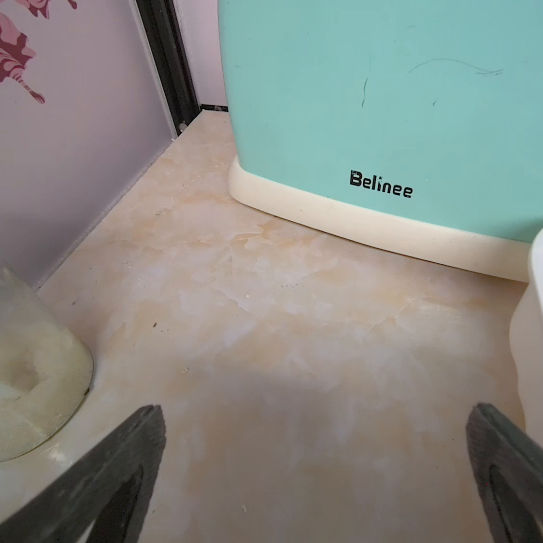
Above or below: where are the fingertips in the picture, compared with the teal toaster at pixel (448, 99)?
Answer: Below.
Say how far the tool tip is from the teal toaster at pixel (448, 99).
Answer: 15.6 cm.
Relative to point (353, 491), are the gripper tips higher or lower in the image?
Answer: Higher.
